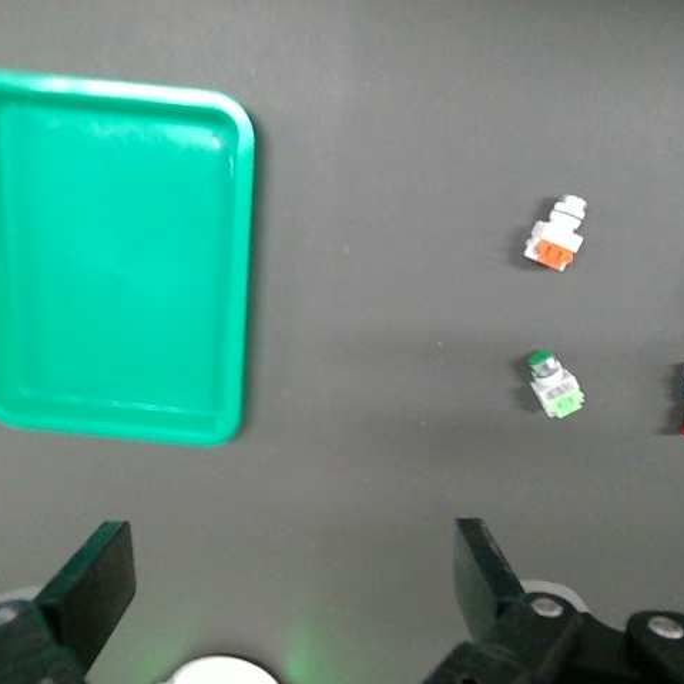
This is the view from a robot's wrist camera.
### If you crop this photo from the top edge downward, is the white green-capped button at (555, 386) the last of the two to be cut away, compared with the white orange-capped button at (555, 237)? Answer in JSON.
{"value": "yes"}

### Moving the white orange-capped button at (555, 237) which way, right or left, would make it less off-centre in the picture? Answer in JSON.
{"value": "left"}

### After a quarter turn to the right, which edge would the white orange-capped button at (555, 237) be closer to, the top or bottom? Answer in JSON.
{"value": "bottom"}

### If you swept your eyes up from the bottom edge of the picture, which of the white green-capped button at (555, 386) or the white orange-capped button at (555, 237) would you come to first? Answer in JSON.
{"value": "the white green-capped button"}

